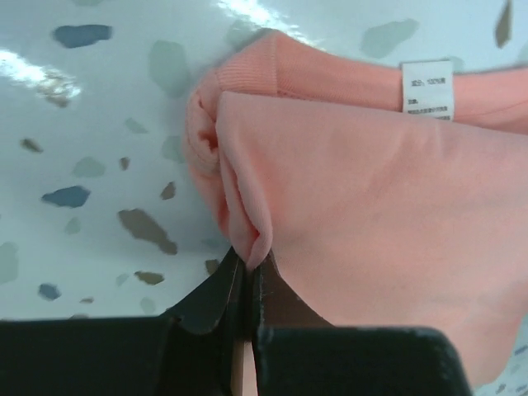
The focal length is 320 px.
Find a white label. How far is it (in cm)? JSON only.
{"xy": [427, 80], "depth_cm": 13.4}
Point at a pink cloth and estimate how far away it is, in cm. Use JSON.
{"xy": [389, 214], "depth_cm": 14.9}
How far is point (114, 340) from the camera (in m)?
0.032
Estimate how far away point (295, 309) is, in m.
0.079
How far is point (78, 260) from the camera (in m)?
0.136
